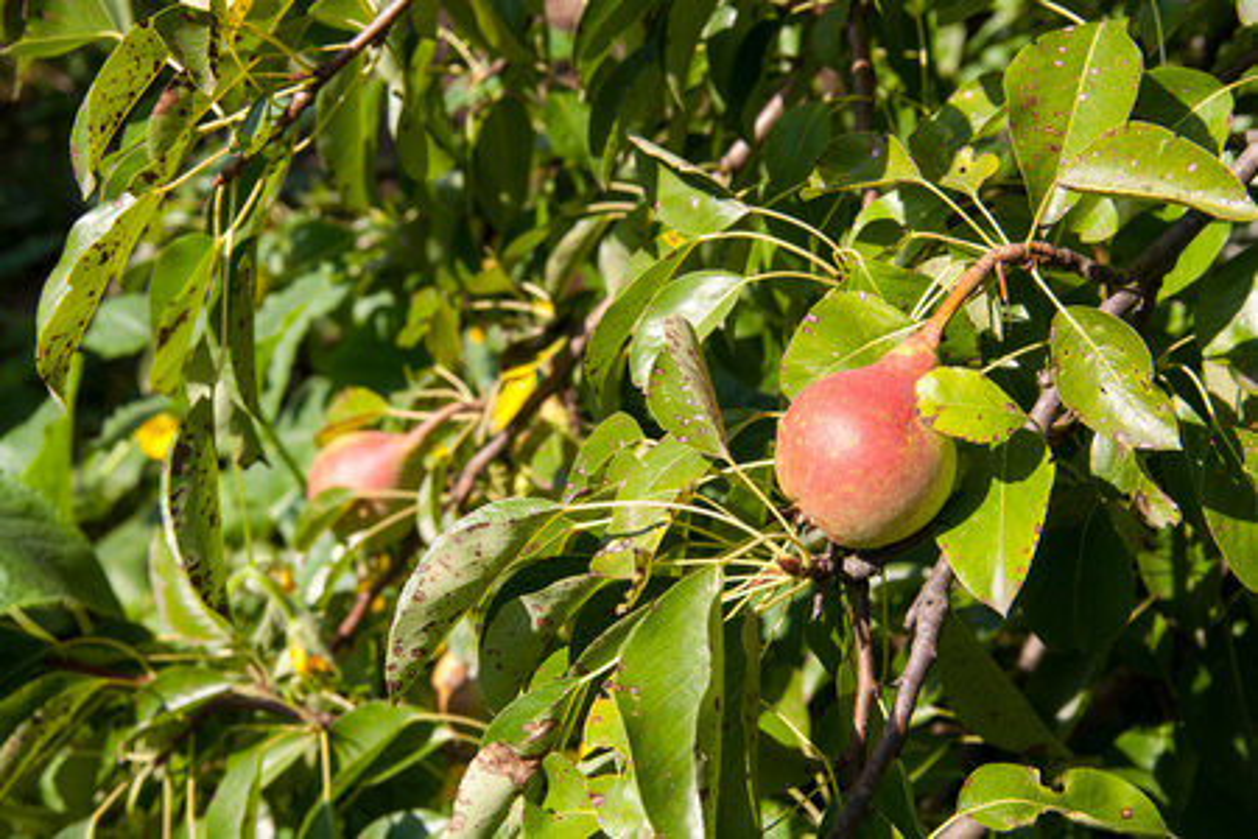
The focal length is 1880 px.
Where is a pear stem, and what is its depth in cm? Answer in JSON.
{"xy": [1021, 258], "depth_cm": 52.4}
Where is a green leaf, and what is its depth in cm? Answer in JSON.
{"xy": [197, 507], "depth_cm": 57.3}
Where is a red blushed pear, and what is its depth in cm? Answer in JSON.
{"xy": [868, 448], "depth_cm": 48.8}
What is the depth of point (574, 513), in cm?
55.1
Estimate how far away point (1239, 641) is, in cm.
69.9
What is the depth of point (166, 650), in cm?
81.5
